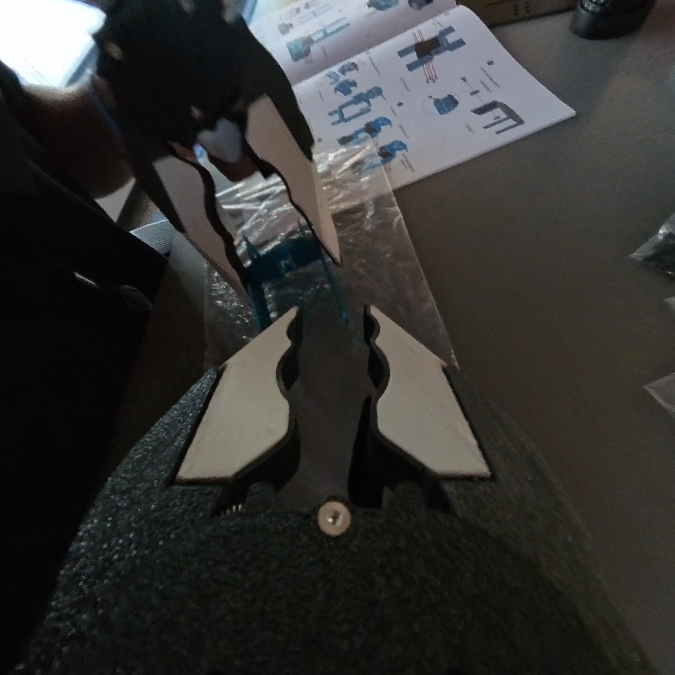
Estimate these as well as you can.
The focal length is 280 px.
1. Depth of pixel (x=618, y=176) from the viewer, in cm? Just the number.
19.8
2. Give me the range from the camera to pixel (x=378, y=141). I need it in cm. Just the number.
26.7
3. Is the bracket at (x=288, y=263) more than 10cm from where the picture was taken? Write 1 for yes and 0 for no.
1
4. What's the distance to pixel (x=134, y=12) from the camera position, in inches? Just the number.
5.5
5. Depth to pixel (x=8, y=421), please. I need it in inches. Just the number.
6.5
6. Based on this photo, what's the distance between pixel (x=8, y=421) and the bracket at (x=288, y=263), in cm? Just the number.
19.3
